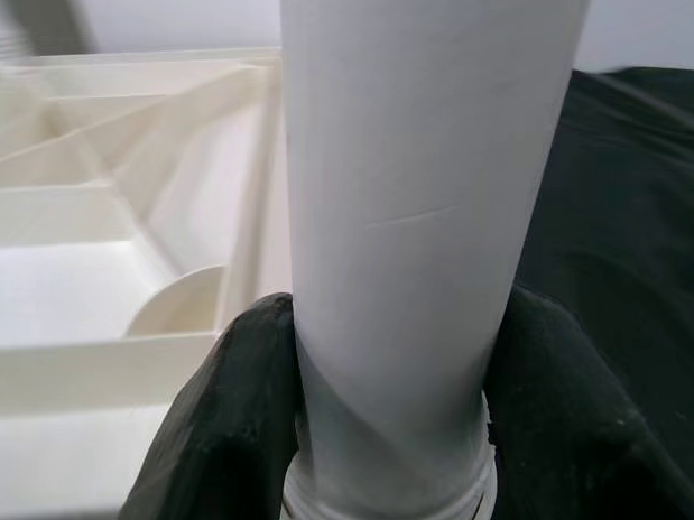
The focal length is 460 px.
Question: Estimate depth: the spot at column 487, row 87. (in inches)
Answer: The depth is 2.1 in.

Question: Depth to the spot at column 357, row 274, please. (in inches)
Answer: Looks like 2.4 in.

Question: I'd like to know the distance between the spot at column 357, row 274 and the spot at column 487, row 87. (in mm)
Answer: Close to 28 mm.

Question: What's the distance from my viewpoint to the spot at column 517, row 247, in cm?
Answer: Somewhere near 6.6 cm.

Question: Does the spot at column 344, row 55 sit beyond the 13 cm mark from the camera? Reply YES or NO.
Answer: NO

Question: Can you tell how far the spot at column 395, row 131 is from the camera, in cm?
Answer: The depth is 5.4 cm.

